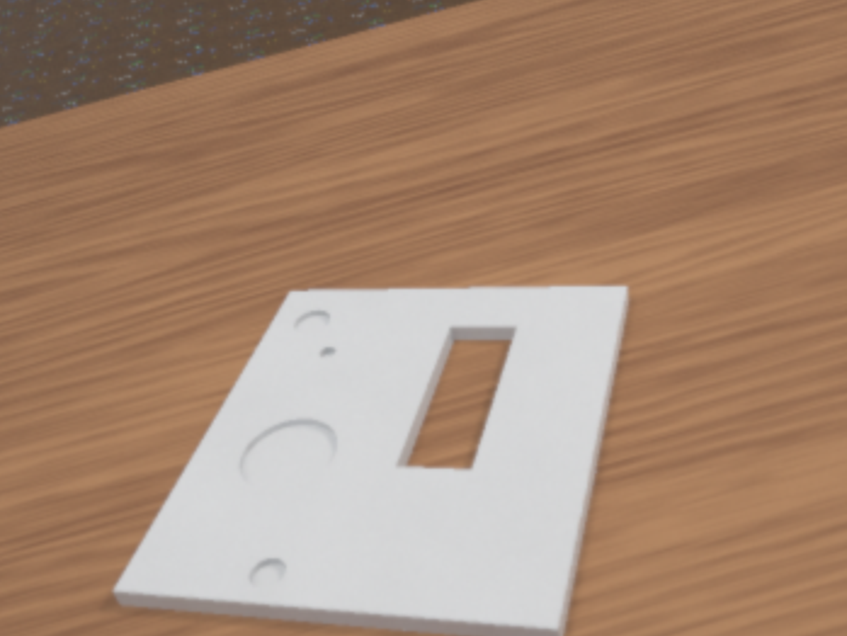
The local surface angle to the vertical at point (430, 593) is 90 deg.
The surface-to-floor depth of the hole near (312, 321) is 3 mm.
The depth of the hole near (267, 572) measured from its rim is 4 mm.
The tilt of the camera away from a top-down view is 55 deg.
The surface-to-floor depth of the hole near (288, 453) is 4 mm.
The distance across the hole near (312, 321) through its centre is 19 mm.
